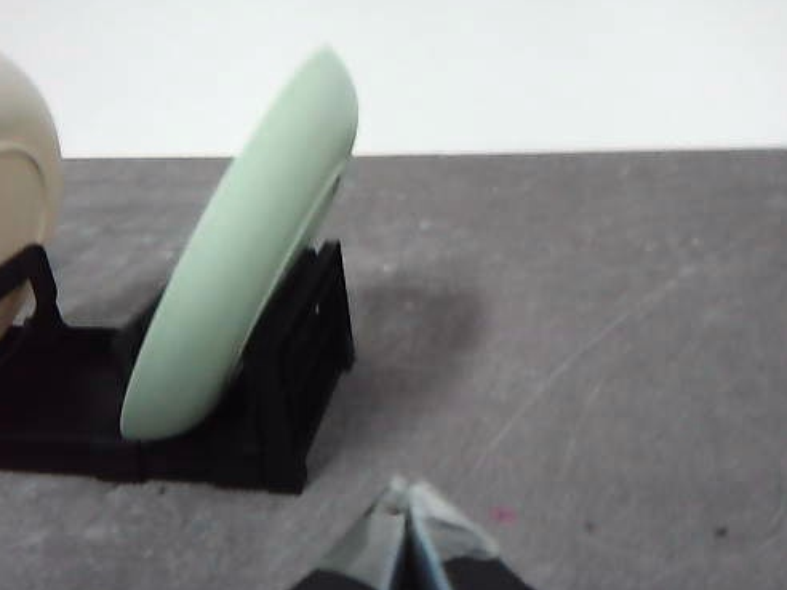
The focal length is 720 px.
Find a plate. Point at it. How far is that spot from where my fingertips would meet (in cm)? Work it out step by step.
Where the fingertips would meet: pixel (408, 503), depth ≈ 13.4 cm
Plate: pixel (266, 207), depth ≈ 25.1 cm
Forward = object depth - fingertip depth = 25.1 - 13.4 = 11.7 cm
Right of the fingertips ≈ -5.0 cm
Down from the fingertips ≈ -8.1 cm
Straight-line distance = √(forward² + right² + down²) = √(11.7² + (-5.0)² + (-8.1)²) = 15.1 cm
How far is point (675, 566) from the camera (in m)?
0.288
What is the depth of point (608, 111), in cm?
72.2
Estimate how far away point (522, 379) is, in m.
0.403
